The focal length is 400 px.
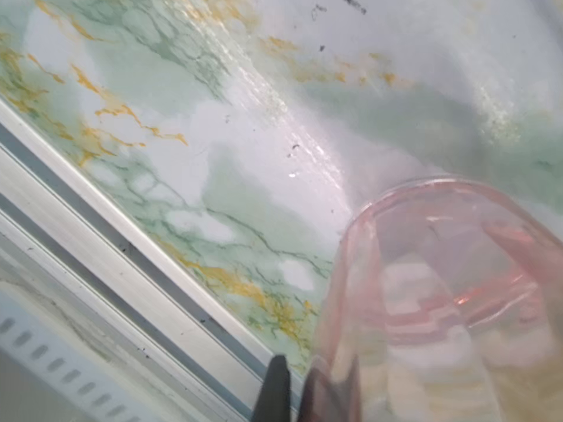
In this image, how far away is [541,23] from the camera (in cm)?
10.6

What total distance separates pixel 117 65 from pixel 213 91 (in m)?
0.036

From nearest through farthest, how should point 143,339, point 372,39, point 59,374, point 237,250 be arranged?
point 372,39
point 237,250
point 143,339
point 59,374

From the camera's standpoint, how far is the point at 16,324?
22.4 centimetres

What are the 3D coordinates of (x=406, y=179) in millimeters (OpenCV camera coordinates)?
(46, -12, 141)

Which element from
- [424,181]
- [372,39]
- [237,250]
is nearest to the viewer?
[372,39]

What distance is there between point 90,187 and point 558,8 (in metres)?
0.178

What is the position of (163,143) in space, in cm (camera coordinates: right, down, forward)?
(-4.4, -2.5, 15.1)

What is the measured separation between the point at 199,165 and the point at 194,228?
29mm

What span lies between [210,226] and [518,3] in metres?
0.132

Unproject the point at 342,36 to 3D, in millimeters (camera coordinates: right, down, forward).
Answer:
(20, -52, 118)

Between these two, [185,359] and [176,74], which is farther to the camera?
[185,359]

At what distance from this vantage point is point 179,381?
22.8cm

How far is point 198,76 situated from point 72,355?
173 mm

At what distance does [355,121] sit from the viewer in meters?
0.133

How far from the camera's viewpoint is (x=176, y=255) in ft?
0.594

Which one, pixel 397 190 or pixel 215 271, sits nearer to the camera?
pixel 397 190

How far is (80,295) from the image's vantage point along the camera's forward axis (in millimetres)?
205

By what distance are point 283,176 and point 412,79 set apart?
2.24 inches

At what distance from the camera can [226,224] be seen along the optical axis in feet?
0.547

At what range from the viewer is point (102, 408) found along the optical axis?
25.2 cm

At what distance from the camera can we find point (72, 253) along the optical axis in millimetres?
191
